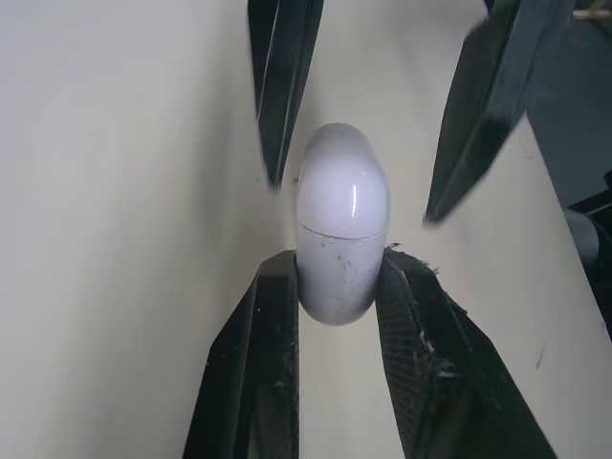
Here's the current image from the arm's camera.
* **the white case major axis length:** 1.9 inches
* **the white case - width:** 0.8 inches
